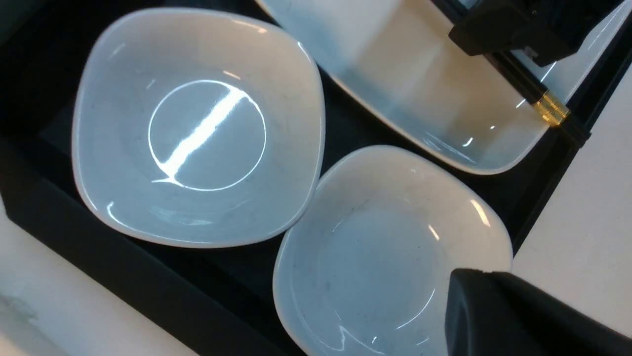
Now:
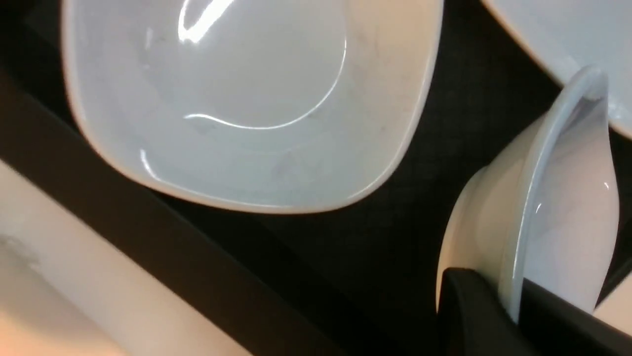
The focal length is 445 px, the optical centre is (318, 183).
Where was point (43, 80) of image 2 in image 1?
[50, 169]
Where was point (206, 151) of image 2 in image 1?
[171, 210]
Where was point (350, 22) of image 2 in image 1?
[268, 115]
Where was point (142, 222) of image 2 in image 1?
[125, 264]
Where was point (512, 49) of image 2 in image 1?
[382, 124]
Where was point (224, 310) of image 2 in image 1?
[191, 330]
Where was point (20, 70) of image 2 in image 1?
[34, 163]
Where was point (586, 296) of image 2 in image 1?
hidden
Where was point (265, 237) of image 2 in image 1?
[220, 275]
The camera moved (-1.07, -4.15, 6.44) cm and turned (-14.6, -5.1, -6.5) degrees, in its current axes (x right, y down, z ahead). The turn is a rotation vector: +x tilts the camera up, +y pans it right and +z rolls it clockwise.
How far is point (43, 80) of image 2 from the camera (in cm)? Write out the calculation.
Same point in image 1: (50, 169)
Lens distortion: small
With the camera's turn undone = (50, 169) rotated by (14.6, 5.1, 6.5) degrees = (100, 27)
Disparity in x = 100 - 43 = 57 px
Pixels from centre = 100 - 318 = -218 px
Depth = (focal length * move right - pixels from centre * move ahead) / disparity = (445 * (-1.07) - (-218) * 6.44) / 57 = (-476.15 - (-1403.92)) / 57 = 927.77 / 57 = 16.3 cm
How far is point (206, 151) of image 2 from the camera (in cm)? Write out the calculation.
Same point in image 1: (171, 210)
Lens distortion: small
With the camera's turn undone = (171, 210) rotated by (14.6, 5.1, 6.5) degrees = (216, 82)
Disparity in y = 82 - 151 = -69 px
Pixels from centre = 82 - 183 = -101 px
Depth = (focal length * move down - pixels from centre * move ahead) / disparity = (445 * (-4.15) - (-101) * 6.44) / (-69) = (-1846.75 - (-650.44)) / (-69) = -1196.31 / (-69) = 17.3 cm
